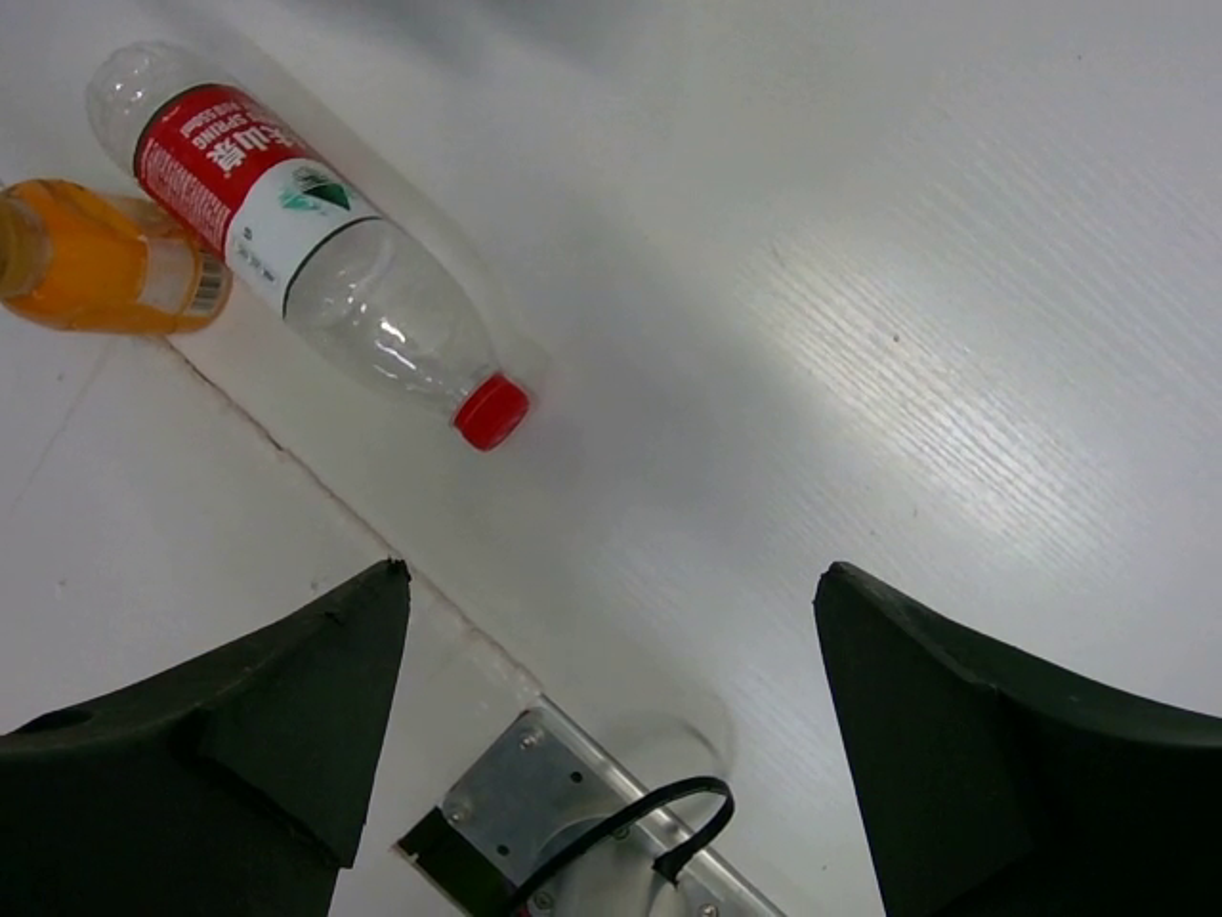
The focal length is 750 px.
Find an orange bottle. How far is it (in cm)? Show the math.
Pixel: (90, 262)
Edges: (110, 331), (118, 198)
Size in the image = √((118 − 110)² + (331 − 198)²) = 133 px
Actual size ≈ 5.8 cm
Distance = focal length × actual size / size in the image = 750 × 5.8 / 133 = 32.7 cm
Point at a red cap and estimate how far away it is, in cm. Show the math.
Pixel: (489, 415)
Edges: (467, 438), (518, 386)
Size in the image = √((518 − 467)² + (438 − 386)²) = 73 px
Actual size ≈ 3.1 cm
Distance = focal length × actual size / size in the image = 750 × 3.1 / 73 = 31.8 cm
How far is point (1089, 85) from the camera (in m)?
0.29
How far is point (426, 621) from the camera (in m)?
0.38
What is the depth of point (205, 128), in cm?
30.0
